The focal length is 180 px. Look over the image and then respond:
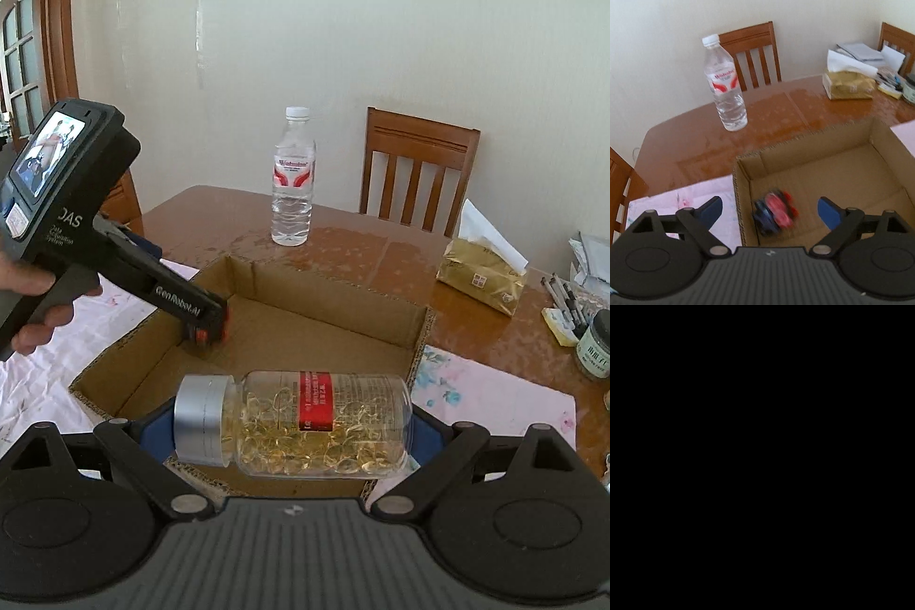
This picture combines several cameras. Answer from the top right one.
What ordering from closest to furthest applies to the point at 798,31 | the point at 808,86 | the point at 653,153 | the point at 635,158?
the point at 653,153
the point at 808,86
the point at 798,31
the point at 635,158

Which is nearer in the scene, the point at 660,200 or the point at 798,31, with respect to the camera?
the point at 660,200

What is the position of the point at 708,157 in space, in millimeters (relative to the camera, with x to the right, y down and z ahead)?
(-118, 10, 371)

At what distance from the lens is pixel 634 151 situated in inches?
50.59

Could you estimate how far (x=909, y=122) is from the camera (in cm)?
32.4

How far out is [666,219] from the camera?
0.282 feet

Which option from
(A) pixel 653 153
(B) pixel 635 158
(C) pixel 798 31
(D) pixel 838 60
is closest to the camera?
(D) pixel 838 60

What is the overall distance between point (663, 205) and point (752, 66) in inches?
38.52

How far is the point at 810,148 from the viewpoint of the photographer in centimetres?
27.3

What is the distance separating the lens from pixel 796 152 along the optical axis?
27.3cm

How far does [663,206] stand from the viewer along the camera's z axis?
300 mm

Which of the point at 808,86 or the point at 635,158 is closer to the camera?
the point at 808,86

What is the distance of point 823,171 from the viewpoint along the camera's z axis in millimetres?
278

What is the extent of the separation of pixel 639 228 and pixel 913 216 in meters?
0.325

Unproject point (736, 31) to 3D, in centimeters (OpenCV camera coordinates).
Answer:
(-16.4, -71.4, 84.7)

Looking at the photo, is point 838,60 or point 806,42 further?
point 806,42

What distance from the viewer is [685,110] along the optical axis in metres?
1.169

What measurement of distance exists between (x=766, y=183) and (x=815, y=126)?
0.179 metres

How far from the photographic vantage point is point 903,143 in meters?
0.288

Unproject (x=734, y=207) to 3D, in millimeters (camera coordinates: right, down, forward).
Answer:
(-46, 91, 277)

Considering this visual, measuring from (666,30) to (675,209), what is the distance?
3.468 ft

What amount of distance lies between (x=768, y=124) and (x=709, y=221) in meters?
0.311

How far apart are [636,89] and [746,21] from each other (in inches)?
33.93
